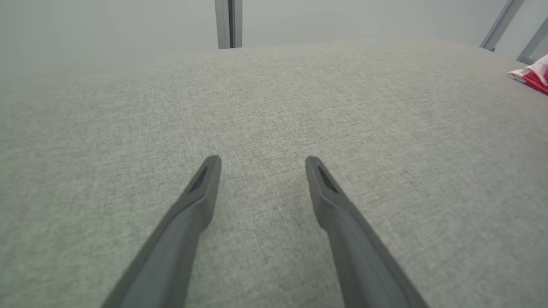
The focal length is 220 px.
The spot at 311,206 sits 4.2 in from the camera.
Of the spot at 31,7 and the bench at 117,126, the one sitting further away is the spot at 31,7.
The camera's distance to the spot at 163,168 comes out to 4.5 in.
